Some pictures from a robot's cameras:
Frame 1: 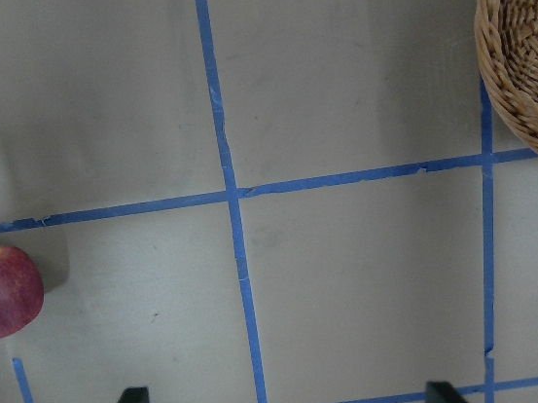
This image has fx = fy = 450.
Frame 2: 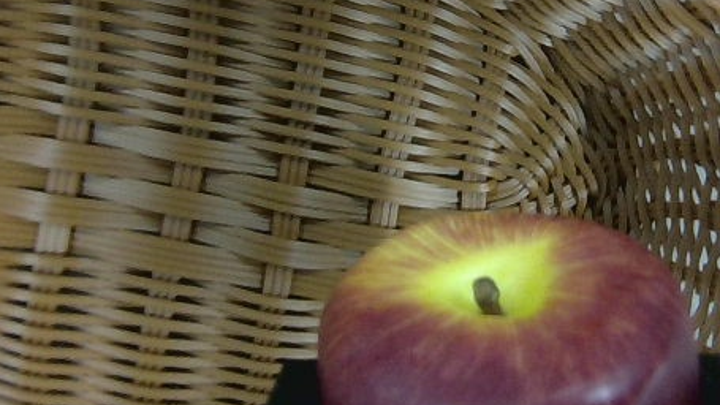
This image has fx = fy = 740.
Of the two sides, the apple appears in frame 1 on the left.
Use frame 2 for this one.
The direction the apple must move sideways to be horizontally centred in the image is left.
